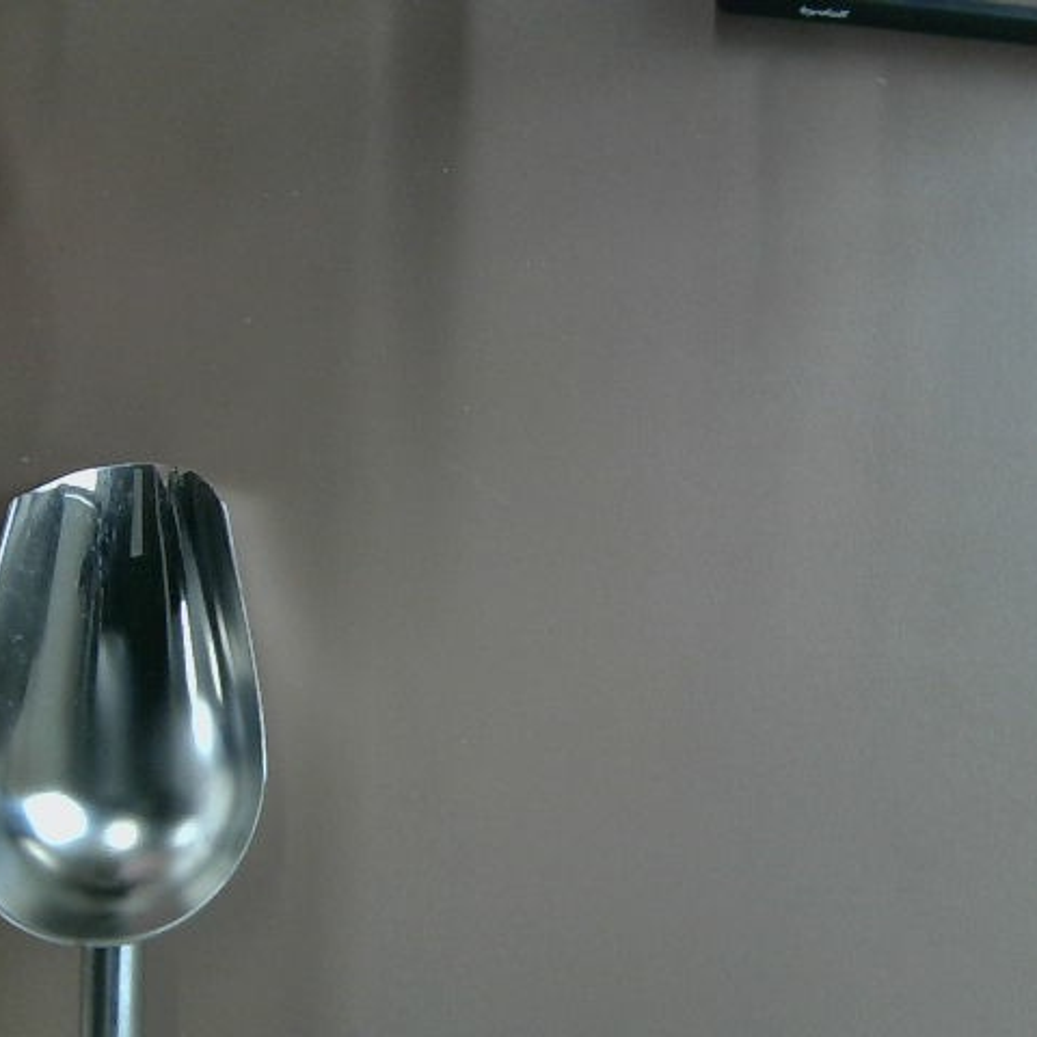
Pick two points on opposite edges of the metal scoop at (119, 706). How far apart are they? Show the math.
Real size ≈ 14.9 cm
Opposite edges: (73, 942), (167, 470)
Apparent size = √((167 - 73)² + (942 - 470)²) = 481 px
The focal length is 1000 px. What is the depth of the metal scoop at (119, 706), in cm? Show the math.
Depth = focal length · real size / apparent size = 1000 · 14.9 / 481 = 31.0 cm
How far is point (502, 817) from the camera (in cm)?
34.5
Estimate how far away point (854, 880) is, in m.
0.347
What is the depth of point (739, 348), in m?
0.339
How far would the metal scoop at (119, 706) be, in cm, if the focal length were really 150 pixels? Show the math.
Depth = focal length · real size / apparent size = 150 · 14.9 / 481 = 4.6 cm
